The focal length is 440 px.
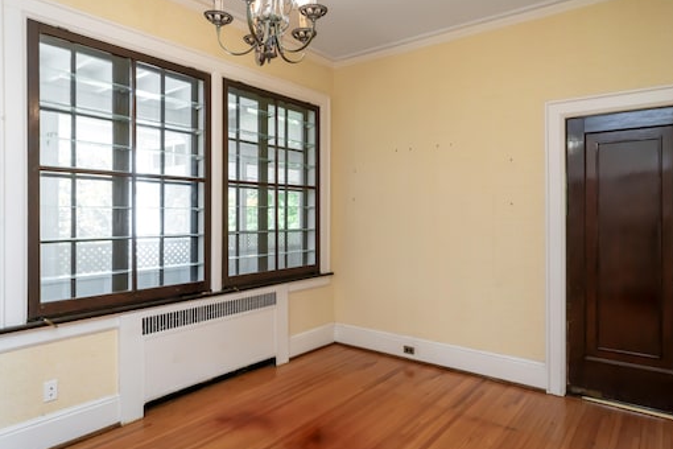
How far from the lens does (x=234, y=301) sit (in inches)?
144

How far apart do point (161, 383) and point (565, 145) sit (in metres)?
3.39

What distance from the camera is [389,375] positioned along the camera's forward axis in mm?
3719

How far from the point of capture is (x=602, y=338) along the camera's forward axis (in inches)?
122

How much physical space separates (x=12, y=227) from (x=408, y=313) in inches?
119

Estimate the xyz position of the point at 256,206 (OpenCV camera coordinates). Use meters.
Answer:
(-0.70, -0.16, 3.87)

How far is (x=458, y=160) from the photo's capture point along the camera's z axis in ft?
12.1

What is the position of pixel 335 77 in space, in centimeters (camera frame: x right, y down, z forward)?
(0, -156, 456)

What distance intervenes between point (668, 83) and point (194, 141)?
3345 mm

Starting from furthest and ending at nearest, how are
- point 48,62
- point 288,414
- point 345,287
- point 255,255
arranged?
point 345,287
point 255,255
point 288,414
point 48,62

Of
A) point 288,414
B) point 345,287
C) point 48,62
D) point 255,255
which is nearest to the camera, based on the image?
point 48,62

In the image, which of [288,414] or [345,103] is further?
[345,103]

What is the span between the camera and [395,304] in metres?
4.18

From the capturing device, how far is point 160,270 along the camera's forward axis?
10.5 ft

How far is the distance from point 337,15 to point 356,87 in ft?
3.27

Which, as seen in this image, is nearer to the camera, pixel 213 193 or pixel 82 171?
pixel 82 171

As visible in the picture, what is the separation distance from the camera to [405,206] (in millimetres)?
4062

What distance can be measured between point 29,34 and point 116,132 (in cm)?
70

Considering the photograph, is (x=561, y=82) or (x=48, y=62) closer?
(x=48, y=62)

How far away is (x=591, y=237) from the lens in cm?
310

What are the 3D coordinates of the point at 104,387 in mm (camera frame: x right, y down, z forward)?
(-1448, 1017, 2866)

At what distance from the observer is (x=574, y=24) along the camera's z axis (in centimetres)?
309

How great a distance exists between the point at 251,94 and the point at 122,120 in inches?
45.8
